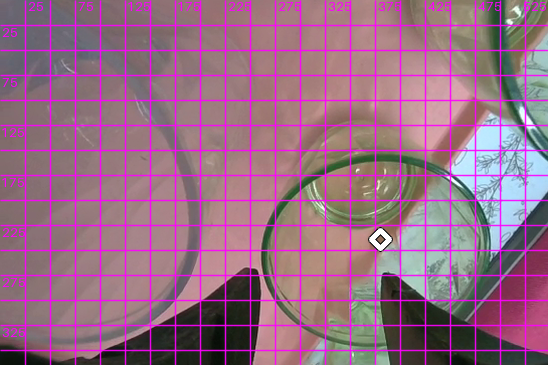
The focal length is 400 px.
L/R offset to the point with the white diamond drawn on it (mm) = 37 to the right
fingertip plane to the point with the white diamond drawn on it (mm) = 69
